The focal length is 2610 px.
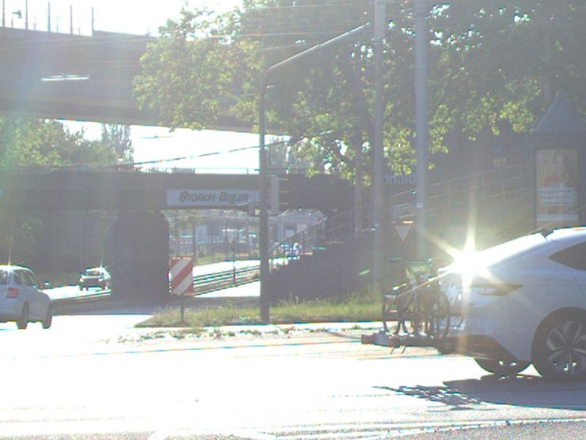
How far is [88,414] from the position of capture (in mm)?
22759

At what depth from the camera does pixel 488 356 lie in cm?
2656

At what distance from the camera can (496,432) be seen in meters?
20.3

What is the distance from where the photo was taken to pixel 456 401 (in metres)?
24.2

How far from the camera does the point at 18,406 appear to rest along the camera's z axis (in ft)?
77.8

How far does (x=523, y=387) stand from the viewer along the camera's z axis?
2583 centimetres

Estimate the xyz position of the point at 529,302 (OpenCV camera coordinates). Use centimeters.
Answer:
(242, 84, 2665)

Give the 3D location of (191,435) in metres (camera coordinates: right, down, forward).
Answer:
(-0.78, 1.64, 20.16)

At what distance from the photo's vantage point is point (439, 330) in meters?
26.8

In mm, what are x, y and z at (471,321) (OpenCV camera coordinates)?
(1822, 1030, 26533)

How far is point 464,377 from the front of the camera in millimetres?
27806

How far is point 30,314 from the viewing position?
59.5 meters
